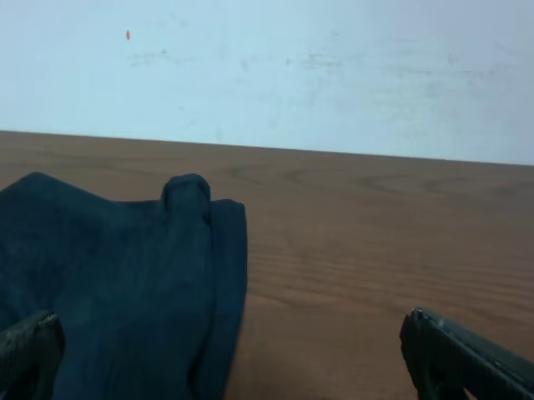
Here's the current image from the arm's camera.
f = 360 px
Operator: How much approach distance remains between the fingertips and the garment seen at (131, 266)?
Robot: 185 millimeters
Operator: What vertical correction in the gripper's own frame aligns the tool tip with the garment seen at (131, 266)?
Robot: down 116 millimeters
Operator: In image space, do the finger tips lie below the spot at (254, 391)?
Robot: no
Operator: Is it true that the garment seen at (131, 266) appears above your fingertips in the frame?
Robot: yes
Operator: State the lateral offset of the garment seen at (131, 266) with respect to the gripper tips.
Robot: left 87 millimeters
